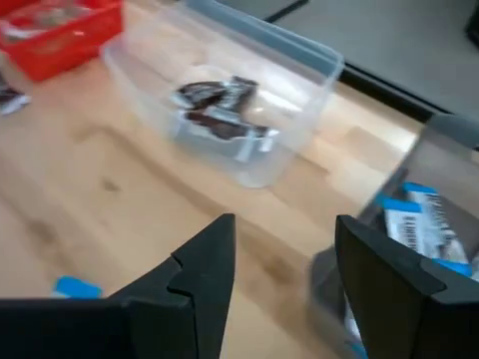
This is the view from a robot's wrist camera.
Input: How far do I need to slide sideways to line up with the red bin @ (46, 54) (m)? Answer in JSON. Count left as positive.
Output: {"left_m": 0.260}
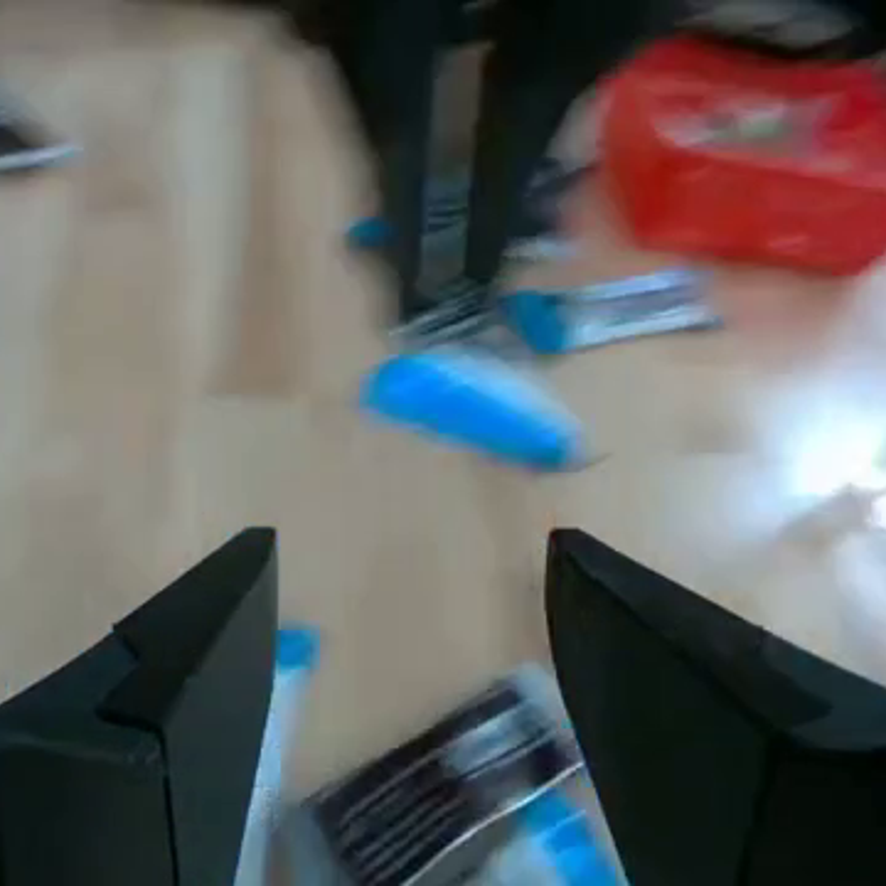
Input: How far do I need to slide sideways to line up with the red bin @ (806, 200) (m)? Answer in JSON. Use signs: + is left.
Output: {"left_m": -0.182}
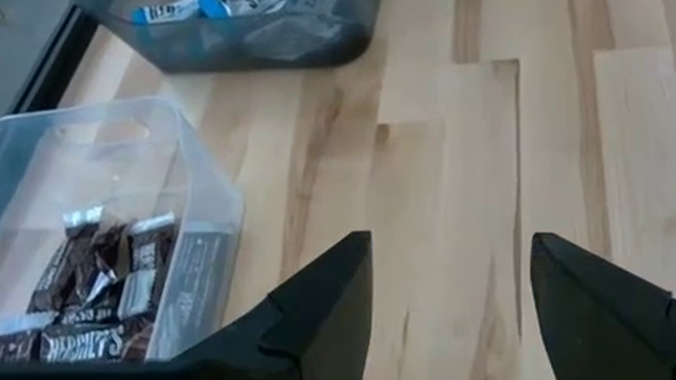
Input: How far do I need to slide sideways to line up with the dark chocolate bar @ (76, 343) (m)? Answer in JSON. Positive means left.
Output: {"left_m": 0.178}
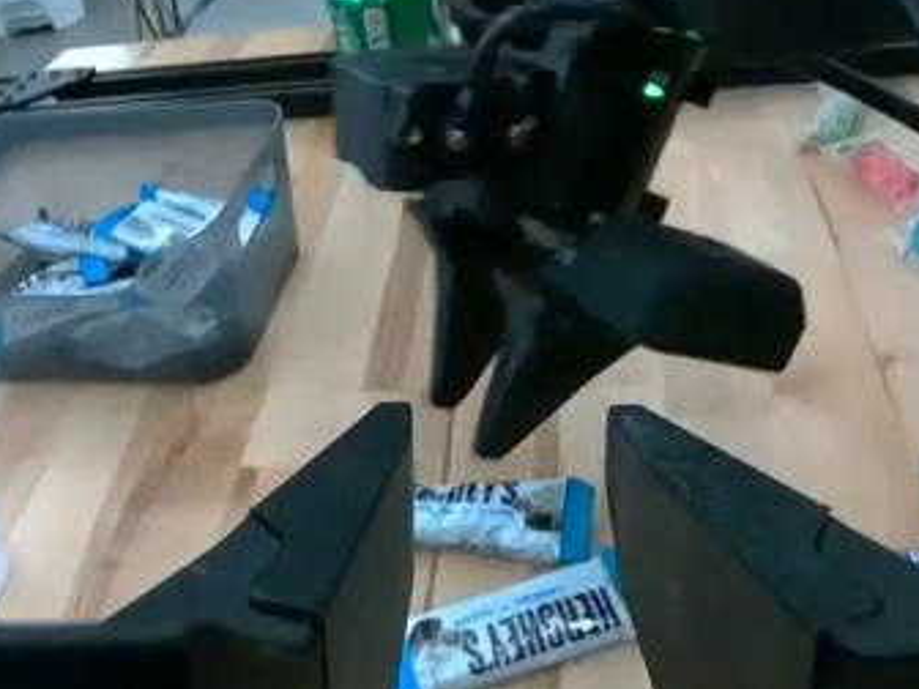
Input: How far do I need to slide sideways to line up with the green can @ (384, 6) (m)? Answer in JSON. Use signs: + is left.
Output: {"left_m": 0.038}
